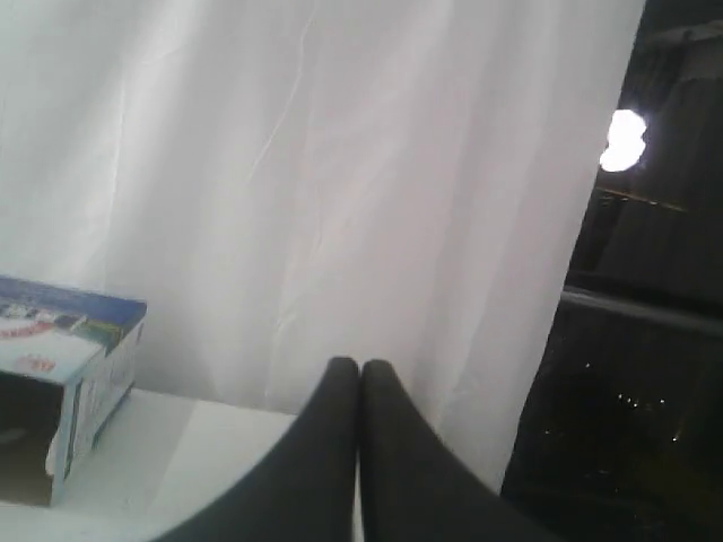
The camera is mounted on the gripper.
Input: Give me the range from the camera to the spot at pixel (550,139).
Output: Approx. 74.0 centimetres
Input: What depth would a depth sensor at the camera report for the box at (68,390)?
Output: Approx. 49.7 centimetres
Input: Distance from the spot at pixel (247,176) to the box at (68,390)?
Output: Approx. 33.8 centimetres
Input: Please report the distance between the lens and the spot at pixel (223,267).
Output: Approx. 75.8 centimetres
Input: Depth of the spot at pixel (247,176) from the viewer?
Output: Approx. 72.9 centimetres
